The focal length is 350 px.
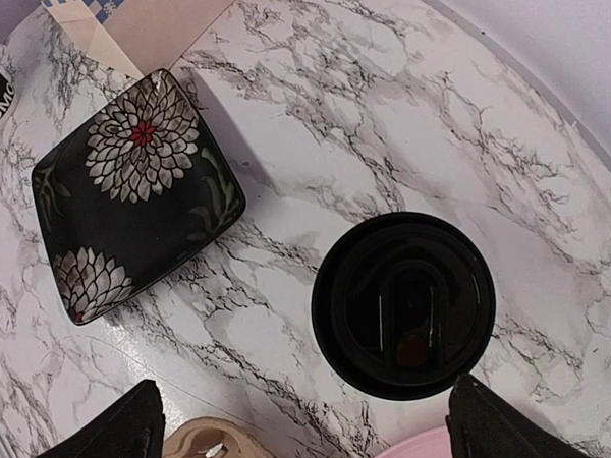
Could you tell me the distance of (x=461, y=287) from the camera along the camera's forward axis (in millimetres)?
142

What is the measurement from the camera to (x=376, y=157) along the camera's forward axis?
11.45 inches

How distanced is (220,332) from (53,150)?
26.0cm

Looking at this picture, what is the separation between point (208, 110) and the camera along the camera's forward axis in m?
0.318

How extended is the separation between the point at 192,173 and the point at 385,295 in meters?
0.210

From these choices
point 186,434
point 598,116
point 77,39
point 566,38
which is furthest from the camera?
point 77,39

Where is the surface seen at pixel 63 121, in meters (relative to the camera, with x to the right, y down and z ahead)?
(-0.291, -0.129, 0.340)

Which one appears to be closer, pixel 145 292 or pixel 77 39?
pixel 145 292

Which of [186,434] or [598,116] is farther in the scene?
[598,116]

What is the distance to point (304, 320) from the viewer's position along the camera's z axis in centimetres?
26.3

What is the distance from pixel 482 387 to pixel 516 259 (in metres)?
0.219

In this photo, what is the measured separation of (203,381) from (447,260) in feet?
0.696

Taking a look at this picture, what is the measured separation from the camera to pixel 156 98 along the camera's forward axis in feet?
1.018

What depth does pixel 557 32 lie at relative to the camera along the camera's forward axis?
9.77 inches

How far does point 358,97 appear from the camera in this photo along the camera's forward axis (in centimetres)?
30.7

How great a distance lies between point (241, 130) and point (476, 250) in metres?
0.232

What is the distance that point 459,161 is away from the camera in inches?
11.17

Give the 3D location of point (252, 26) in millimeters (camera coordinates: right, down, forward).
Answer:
(-59, -225, 344)

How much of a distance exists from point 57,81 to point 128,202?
0.255 metres

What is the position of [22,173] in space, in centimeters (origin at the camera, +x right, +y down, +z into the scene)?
(-34.6, -6.7, 33.0)

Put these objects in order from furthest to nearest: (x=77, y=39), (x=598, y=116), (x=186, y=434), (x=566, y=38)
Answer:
(x=77, y=39) → (x=598, y=116) → (x=566, y=38) → (x=186, y=434)

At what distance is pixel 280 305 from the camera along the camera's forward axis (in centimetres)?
26.7
